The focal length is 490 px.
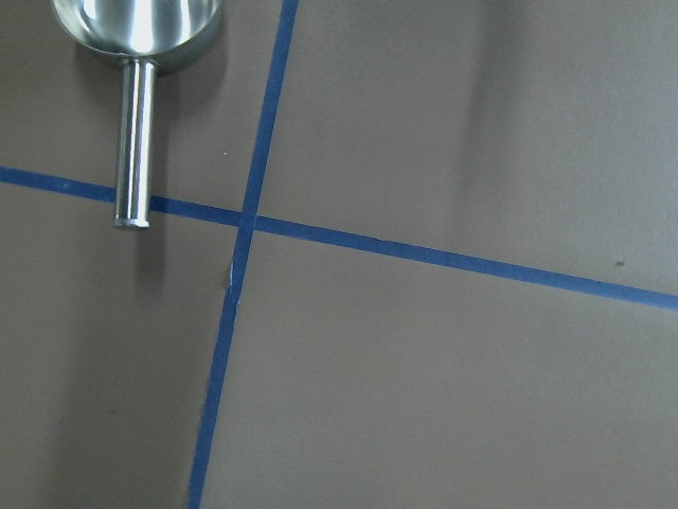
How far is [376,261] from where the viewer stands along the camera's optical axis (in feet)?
1.079

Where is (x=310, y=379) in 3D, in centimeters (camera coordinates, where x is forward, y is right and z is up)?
(32.6, -2.0, -8.4)

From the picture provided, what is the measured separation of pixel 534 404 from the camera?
336 mm

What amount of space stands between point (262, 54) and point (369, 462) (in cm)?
28.0

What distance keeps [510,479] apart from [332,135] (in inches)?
10.37

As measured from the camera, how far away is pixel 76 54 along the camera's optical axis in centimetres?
31.5

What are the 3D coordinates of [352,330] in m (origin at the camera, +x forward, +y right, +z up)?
(0.328, 0.008, -0.052)

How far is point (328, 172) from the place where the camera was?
327mm

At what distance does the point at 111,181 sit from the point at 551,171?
294 mm

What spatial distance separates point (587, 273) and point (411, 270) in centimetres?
12.3

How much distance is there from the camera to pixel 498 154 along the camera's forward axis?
33.5 centimetres

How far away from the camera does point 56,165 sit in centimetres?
31.5

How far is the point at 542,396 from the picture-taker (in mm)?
336

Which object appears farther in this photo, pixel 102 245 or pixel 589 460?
pixel 589 460

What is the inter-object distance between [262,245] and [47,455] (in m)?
0.193

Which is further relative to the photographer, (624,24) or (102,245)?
(624,24)

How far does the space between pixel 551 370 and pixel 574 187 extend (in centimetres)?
12.8

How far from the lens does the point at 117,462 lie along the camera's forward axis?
1.040 feet

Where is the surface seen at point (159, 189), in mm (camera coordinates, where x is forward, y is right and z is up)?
(319, -118, 41)

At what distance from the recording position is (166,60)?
0.927ft
